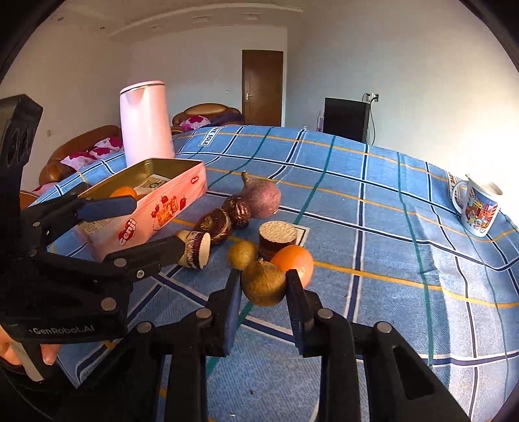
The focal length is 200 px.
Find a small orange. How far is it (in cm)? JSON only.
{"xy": [292, 257], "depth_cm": 14.5}
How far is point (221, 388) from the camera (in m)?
0.091
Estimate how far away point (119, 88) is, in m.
2.622
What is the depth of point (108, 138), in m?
2.161
